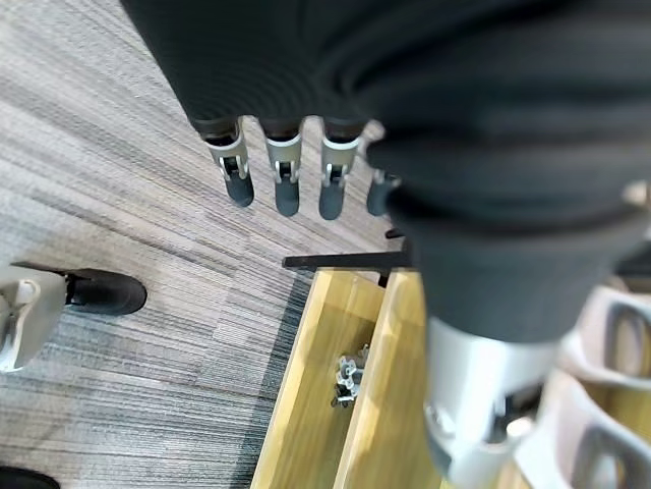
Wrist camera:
Distance between the spot at pixel (331, 385) and the spot at pixel (468, 465) please
[cm] Just the number.
56.3
What distance is there between the spot at pixel (255, 418) and the spot at pixel (449, 413) in cm? Just the number.
65.7
What depth would a depth sensor at the camera report for the spot at pixel (210, 439) in cm? Just the number.
59.0
What's the depth to the spot at pixel (468, 465) in cm? Just the number.
7.3
Is the spot at pixel (193, 252) nearer than 26 centimeters to the camera or not? Write 1 for yes and 0 for no.
0
